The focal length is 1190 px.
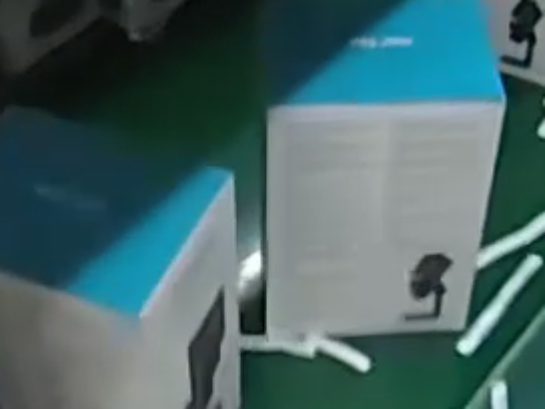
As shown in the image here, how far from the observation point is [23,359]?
2.258 ft

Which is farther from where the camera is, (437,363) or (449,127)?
(437,363)

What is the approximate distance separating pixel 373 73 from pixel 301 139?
0.06 metres

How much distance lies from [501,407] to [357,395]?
0.10 m

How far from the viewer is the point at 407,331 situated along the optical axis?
0.88 metres

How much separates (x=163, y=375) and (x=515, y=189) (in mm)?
458

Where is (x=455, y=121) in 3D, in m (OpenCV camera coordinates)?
(0.116, -0.052, 0.743)

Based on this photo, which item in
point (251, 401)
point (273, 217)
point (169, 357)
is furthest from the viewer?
point (251, 401)

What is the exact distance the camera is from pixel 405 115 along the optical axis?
729 mm

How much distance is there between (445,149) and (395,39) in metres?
0.08

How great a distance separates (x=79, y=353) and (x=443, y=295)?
11.72 inches

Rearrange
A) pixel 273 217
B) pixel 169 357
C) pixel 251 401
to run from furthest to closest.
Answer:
1. pixel 251 401
2. pixel 273 217
3. pixel 169 357

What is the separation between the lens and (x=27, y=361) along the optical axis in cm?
68.7

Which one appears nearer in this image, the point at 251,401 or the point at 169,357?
the point at 169,357

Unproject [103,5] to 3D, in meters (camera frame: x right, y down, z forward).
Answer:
(-0.156, -0.185, 1.107)

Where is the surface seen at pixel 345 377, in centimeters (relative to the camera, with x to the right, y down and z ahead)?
(5.3, 12.6, 86.6)

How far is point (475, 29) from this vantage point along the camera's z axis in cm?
75.7

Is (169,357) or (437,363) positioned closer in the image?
(169,357)

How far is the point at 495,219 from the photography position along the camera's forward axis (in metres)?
1.04

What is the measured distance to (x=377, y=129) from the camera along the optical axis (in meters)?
0.73

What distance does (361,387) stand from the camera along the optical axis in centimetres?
86.1

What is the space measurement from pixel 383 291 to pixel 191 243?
0.24m

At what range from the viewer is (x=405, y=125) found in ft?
2.39
